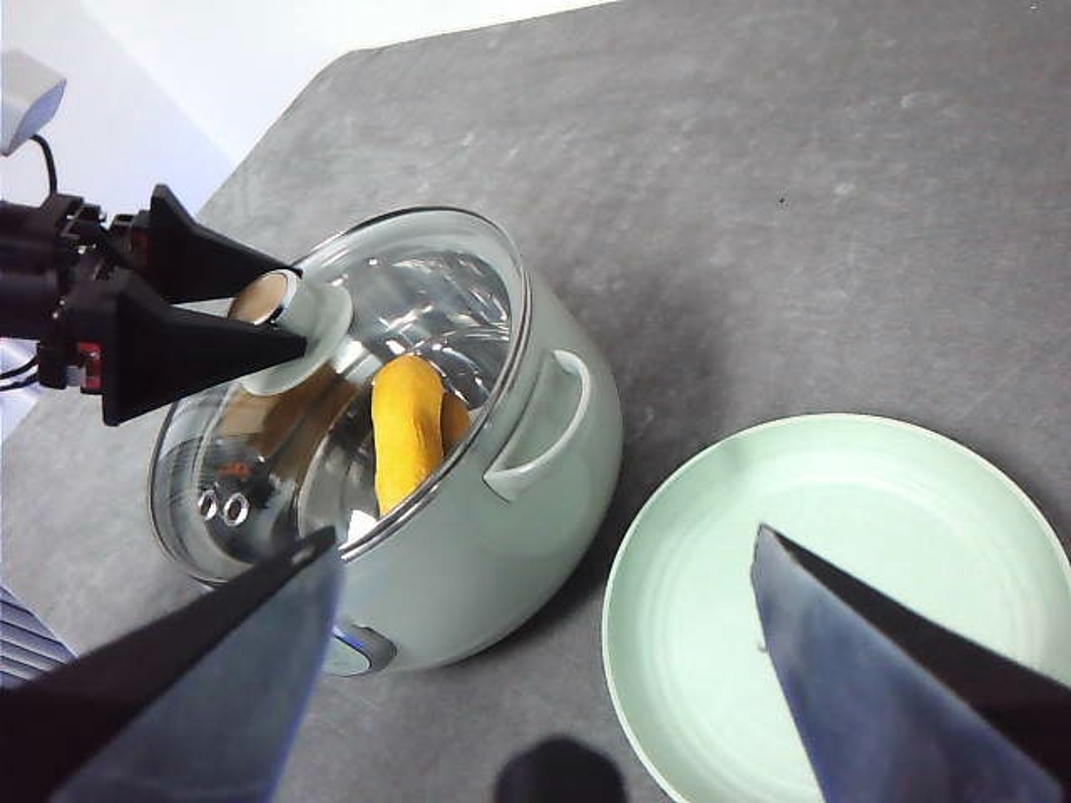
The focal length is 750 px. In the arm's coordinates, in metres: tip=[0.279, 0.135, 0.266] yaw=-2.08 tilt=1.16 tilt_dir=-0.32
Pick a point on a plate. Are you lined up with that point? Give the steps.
Plate: at (887, 497)
Where the gripper would land if lowered straight down: below the image
Gap right in the image ≈ 0.078 m
Gap up in the image ≈ 0.141 m
Image right, in the arm's axes = (cos(yaw), sin(yaw)) = (cos(-2.08), sin(-2.08)) = (-0.487, -0.873)
Image up, in the arm's axes = (-sin(yaw), cos(yaw)) = (0.873, -0.487)
Move = gap right · image right + gap up · image up = 0.078 · (-0.487, -0.873) + 0.141 · (0.873, -0.487) = (0.085, -0.137) m
Goal = tip + move = (0.279, 0.135) + (0.085, -0.137) = (0.364, -0.002) m
Length of the move = √(0.085² + (-0.137)²) = 0.161 m
Lined up (within 0.02 m)? 0.161 ≥ 0.02, so no
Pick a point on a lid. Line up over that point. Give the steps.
Lid: at (265, 459)
Where the gripper would land if lowered straight down: below the image
Gap right in the image ≈ -0.271 m
Gap up in the image ≈ 0.229 m
Image right, in the arm's axes = (cos(yaw), sin(yaw)) = (cos(-2.08), sin(-2.08)) = (-0.487, -0.873)
Image up, in the arm's axes = (-sin(yaw), cos(yaw)) = (0.873, -0.487)
Move = gap right · image right + gap up · image up = -0.271 · (-0.487, -0.873) + 0.229 · (0.873, -0.487) = (0.332, 0.125) m
Goal = tip + move = (0.279, 0.135) + (0.332, 0.125) = (0.611, 0.260) m
Length of the move = √(0.332² + 0.125²) = 0.355 m
Lined up already (within 0.02 m)? 0.355 ≥ 0.02, so no
